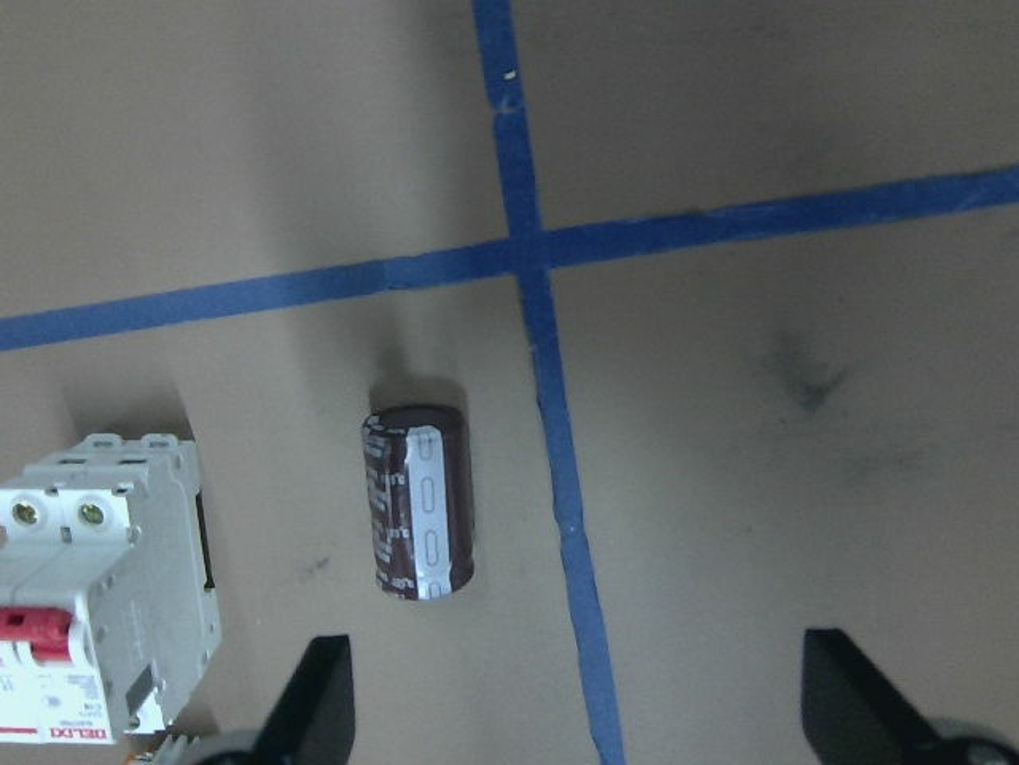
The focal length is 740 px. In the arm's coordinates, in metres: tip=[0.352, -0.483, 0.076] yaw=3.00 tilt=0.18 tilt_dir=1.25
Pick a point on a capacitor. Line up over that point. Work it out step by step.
Capacitor: at (416, 445)
Spot straight below the gripper: (559, 494)
Gap right in the image ≈ -0.040 m
Gap up in the image ≈ 0.029 m
Image right, in the arm's axes = (cos(yaw), sin(yaw)) = (cos(3.00), sin(3.00)) = (-0.990, 0.141)
Image up, in the arm's axes = (-sin(yaw), cos(yaw)) = (-0.141, -0.990)
Move = gap right × image right + gap up × image up = -0.040 × (-0.990, 0.141) + 0.029 × (-0.141, -0.990) = (0.036, -0.034) m
Goal = tip + move = (0.352, -0.483) + (0.036, -0.034) = (0.388, -0.517) m
Distance to move = √(0.036² + (-0.034)²) = 0.050 m
Already lined up (within 0.02 m)? 0.050 ≥ 0.02, so no
